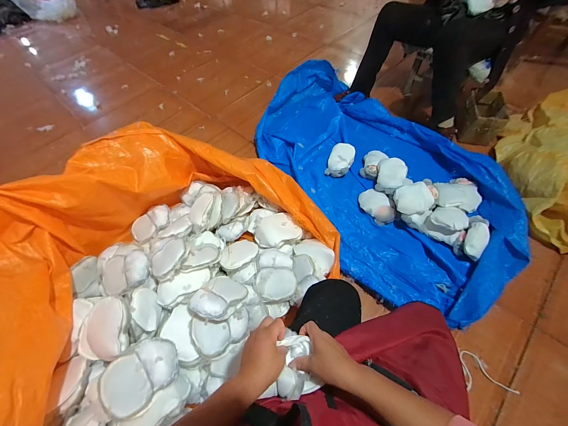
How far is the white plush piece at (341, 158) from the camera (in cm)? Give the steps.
Opposite edges: (346, 143), (335, 177)
True span ~ 18.1 cm
Apparent span = sqrt((346 - 335)**2 + (177 - 143)**2) = 36 px
Focal length ~ 240 px
Depth = focal length * true span / apparent span = 240 * 18.1 / 36 = 120.7 cm
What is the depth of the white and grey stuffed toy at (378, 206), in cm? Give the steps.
Opposite edges: (362, 192), (393, 220)
True span ~ 19.1 cm
Apparent span = sqrt((393 - 362)**2 + (220 - 192)**2) = 42 px
Depth = focal length * true span / apparent span = 240 * 19.1 / 42 = 109.1 cm
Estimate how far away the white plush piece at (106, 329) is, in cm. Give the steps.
Opposite edges: (106, 296), (106, 361)
True span ~ 19.3 cm
Apparent span = 361 - 296 = 65 px
Depth = focal length * true span / apparent span = 240 * 19.3 / 65 = 71.3 cm
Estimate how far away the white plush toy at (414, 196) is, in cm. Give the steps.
Opposite edges: (393, 198), (435, 198)
True span ~ 17.9 cm
Apparent span = 435 - 393 = 42 px
Depth = focal length * true span / apparent span = 240 * 17.9 / 42 = 102.3 cm
